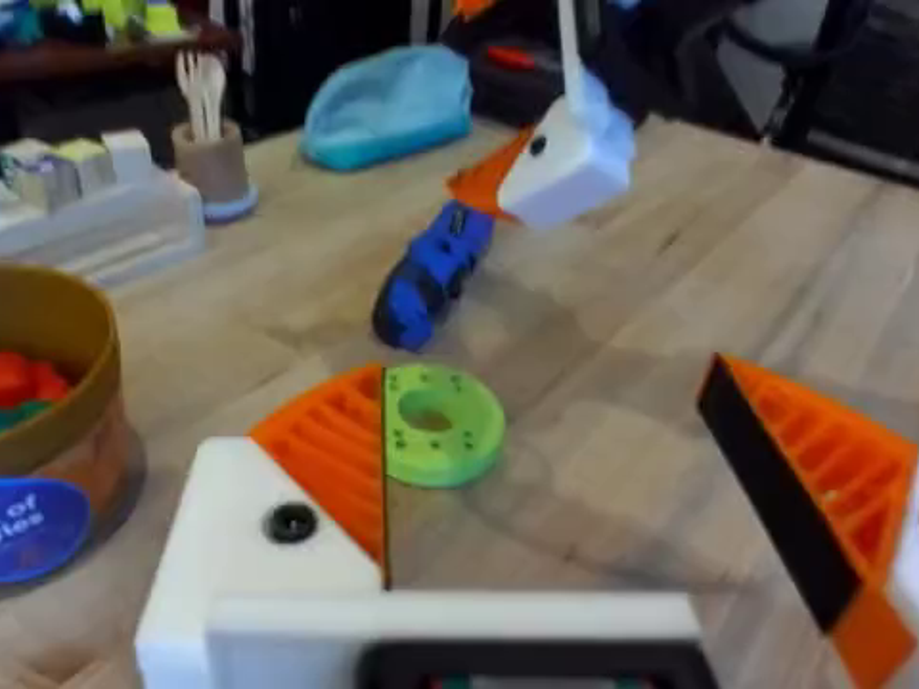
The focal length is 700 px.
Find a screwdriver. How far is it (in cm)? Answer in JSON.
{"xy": [427, 282], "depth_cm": 49.0}
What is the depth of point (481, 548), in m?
0.353
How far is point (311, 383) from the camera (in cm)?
44.8
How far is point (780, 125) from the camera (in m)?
1.700
